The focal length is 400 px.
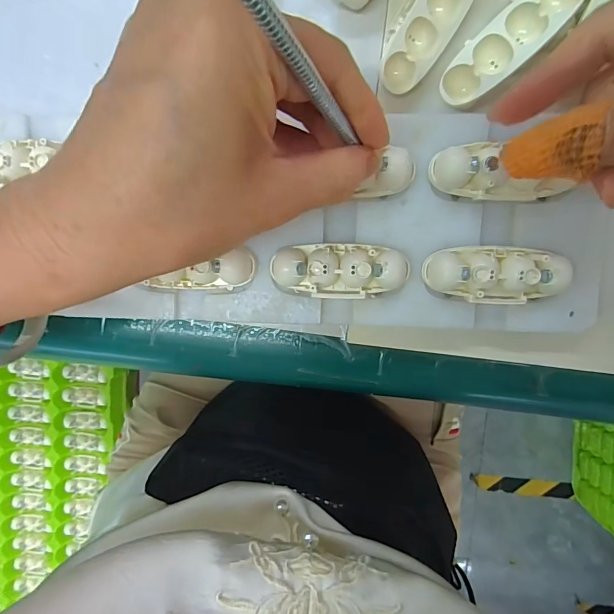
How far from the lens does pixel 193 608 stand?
19.1 cm

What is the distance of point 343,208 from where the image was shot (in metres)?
0.19

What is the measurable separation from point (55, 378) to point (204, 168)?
0.52m

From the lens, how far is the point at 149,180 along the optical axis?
106 millimetres

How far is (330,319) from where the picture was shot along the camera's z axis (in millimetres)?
200

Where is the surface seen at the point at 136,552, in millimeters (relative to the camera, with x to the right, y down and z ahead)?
(-83, 120, 197)

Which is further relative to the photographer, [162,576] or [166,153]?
[162,576]

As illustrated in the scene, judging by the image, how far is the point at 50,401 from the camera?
0.52 m

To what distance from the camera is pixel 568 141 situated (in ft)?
0.45

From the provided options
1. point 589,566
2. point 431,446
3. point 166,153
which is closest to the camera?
point 166,153

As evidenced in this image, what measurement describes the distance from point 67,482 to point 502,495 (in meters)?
1.05

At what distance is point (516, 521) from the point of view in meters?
1.10

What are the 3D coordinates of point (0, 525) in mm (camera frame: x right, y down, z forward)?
(-414, 295, 546)

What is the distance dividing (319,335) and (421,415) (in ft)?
0.69

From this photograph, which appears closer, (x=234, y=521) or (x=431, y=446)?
(x=234, y=521)

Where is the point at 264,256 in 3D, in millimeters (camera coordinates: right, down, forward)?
(-21, -25, 198)

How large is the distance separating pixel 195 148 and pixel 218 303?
0.11 metres

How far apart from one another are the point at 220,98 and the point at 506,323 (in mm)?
163

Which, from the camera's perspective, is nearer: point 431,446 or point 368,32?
point 368,32

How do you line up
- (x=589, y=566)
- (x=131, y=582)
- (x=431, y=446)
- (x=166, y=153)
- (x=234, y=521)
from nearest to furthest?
(x=166, y=153) → (x=131, y=582) → (x=234, y=521) → (x=431, y=446) → (x=589, y=566)

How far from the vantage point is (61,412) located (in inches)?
20.60

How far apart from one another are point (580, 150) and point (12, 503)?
711 millimetres

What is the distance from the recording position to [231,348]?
22.4 centimetres
